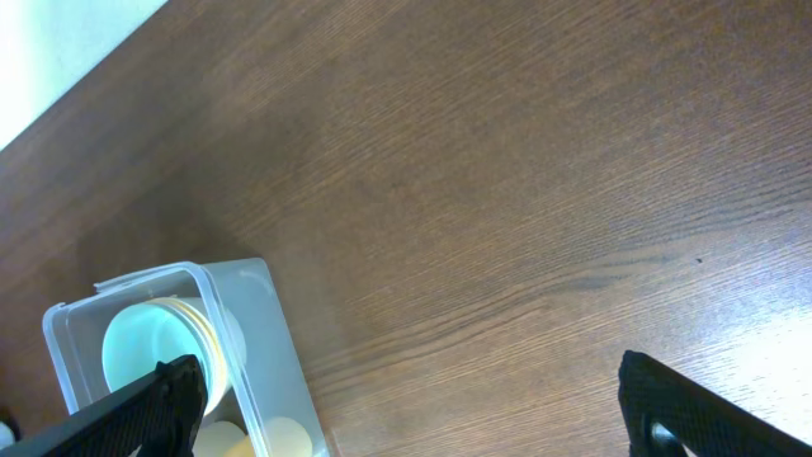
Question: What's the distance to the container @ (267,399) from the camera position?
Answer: roughly 33.4 cm

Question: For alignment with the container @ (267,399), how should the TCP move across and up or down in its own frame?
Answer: left by 11.1 cm and down by 19.5 cm

